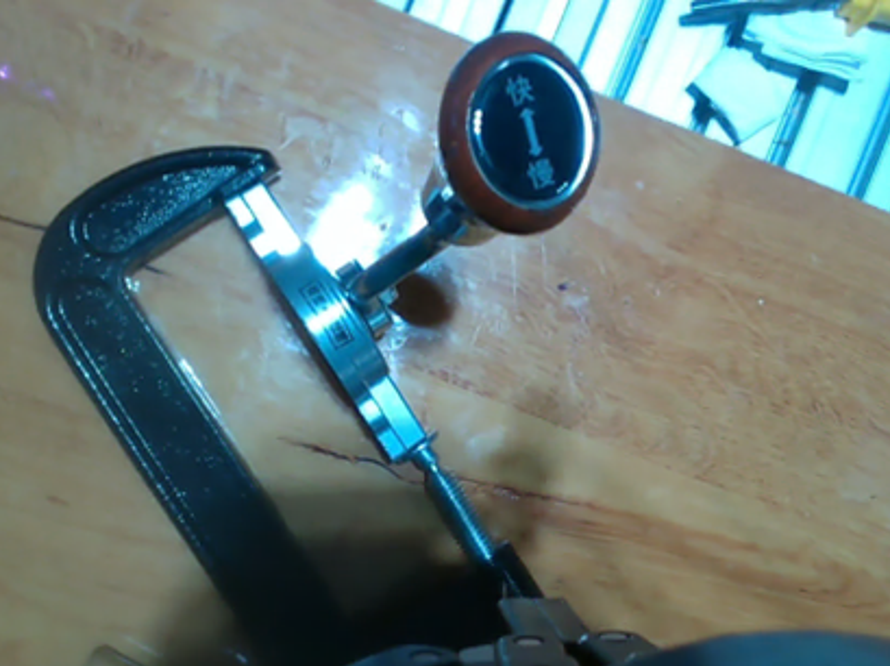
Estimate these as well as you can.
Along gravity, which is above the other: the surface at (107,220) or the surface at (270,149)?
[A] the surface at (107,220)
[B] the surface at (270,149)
A
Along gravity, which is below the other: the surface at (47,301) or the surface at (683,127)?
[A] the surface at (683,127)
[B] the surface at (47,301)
A
